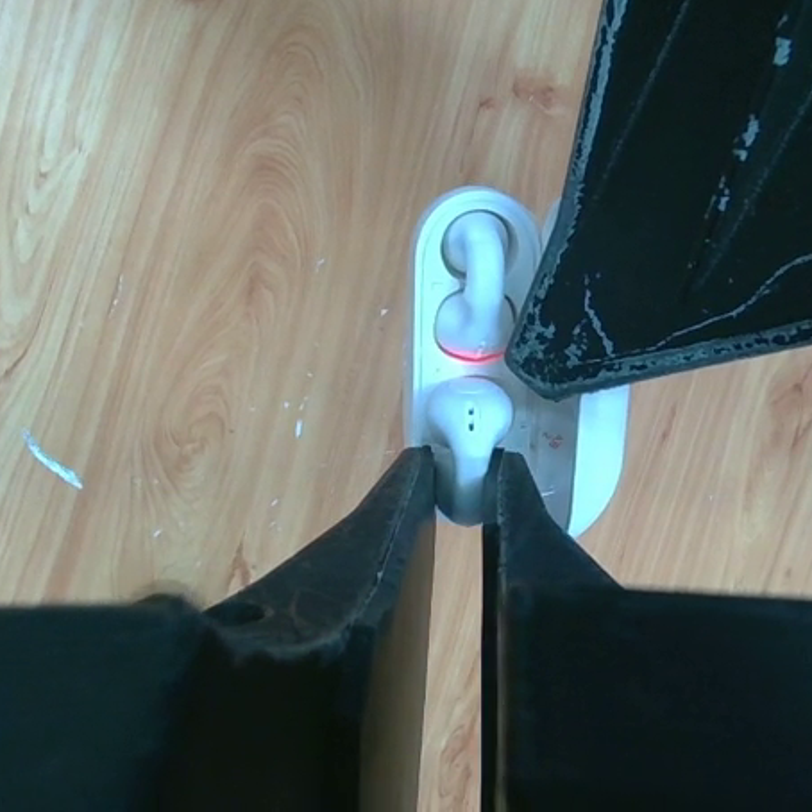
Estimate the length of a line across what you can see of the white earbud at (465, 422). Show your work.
Real size: about 2.5 cm
Endpoints: (440, 507), (480, 377)
Size in the image = sqrt((480 - 440)^2 + (507 - 377)^2) = 136 px
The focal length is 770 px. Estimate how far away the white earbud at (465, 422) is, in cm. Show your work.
Distance = focal length * real size / size in the image = 770 * 2.5 / 136 = 14.2 cm
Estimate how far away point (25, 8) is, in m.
0.29
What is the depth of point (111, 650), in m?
0.04
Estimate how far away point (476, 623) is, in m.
0.45
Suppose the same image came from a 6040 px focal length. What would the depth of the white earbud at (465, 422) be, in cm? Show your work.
Distance = focal length * real size / size in the image = 6040 * 2.5 / 136 = 111.0 cm
